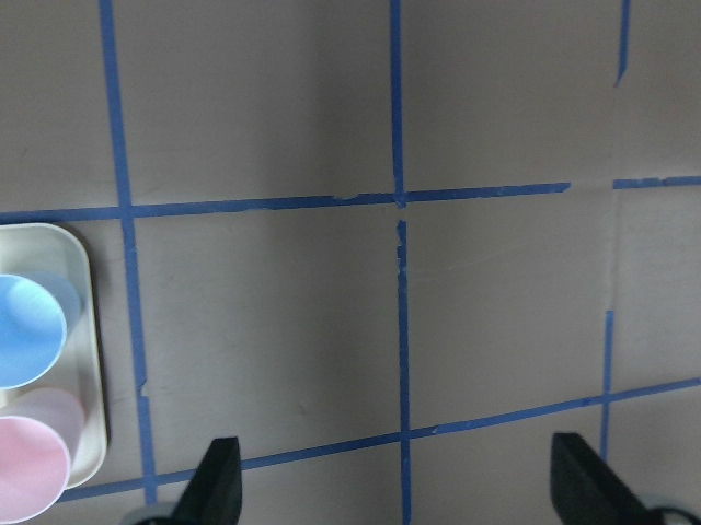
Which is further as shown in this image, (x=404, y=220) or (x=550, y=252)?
(x=550, y=252)

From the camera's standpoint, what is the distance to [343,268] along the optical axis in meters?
0.483

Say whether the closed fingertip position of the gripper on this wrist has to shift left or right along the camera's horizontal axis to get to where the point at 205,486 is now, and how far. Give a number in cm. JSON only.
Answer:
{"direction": "left", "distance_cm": 4.7}

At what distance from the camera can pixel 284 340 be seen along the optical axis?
459 millimetres

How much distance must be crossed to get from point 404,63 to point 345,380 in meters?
0.307

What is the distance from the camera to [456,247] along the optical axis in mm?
511

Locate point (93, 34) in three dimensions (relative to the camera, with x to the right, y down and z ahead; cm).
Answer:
(-19.1, -17.0, 37.2)

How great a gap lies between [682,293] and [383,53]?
0.423 metres

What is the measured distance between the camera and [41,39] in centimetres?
35.5

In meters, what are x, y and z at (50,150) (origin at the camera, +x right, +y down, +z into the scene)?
(-0.215, -0.081, 0.359)

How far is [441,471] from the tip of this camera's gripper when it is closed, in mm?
405

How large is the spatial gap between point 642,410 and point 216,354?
476mm

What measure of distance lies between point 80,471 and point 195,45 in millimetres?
341

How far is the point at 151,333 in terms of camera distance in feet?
1.299

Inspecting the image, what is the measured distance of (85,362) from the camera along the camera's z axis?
372mm

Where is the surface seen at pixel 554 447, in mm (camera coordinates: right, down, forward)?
(56, 52, 142)

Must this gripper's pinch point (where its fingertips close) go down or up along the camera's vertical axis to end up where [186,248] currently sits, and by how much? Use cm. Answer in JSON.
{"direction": "up", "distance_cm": 7.0}

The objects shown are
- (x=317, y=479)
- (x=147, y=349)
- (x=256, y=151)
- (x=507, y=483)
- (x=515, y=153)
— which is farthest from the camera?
(x=507, y=483)

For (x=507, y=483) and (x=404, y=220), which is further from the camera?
(x=507, y=483)

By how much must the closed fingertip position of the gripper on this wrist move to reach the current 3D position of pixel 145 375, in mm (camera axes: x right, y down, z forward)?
(-174, 29, 233)

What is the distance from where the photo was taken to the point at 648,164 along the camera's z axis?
53.7 centimetres

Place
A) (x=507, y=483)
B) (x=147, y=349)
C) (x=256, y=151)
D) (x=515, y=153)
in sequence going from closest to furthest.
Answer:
1. (x=147, y=349)
2. (x=256, y=151)
3. (x=515, y=153)
4. (x=507, y=483)

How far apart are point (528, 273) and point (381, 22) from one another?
0.288 meters

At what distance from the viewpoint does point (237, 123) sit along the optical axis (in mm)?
434

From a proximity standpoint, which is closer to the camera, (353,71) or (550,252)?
(353,71)

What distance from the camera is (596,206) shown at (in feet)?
1.747

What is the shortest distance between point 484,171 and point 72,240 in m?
0.370
